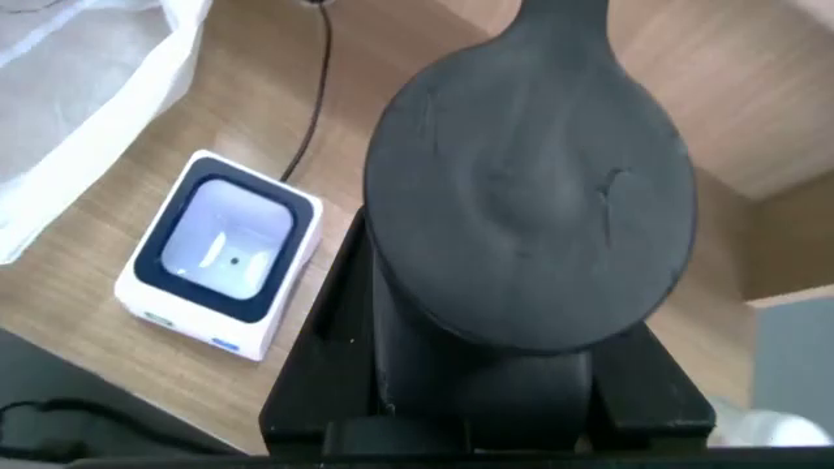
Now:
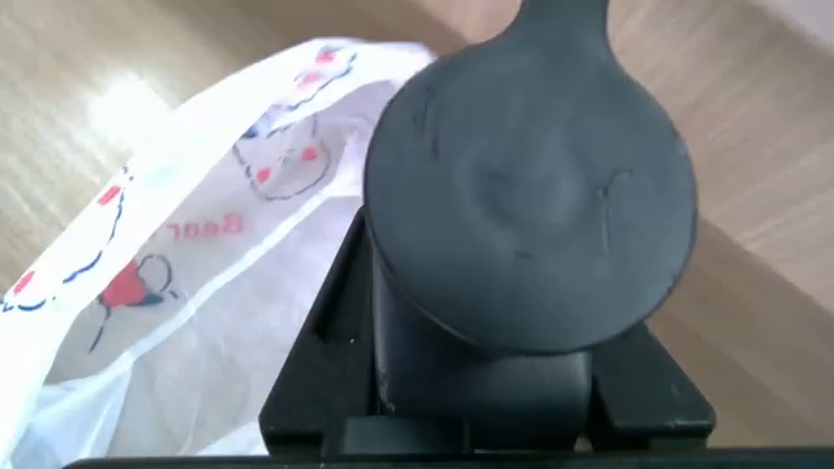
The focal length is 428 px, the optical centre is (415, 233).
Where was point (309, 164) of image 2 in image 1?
out of view
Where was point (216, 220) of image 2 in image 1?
out of view
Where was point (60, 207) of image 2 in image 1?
out of view
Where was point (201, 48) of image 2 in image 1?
out of view
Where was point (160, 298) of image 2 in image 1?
out of view
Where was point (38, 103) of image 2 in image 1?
out of view
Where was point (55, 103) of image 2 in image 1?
out of view
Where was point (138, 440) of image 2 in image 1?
out of view
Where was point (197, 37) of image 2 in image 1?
out of view
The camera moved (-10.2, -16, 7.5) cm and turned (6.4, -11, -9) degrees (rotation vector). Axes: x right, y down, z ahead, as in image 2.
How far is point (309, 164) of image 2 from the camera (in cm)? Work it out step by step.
In image 1: out of view, so can't triangulate
Depth by eye ≈ 37.0 cm
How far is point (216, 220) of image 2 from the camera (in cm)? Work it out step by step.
In image 1: out of view, so can't triangulate
Depth by eye ≈ 32.9 cm
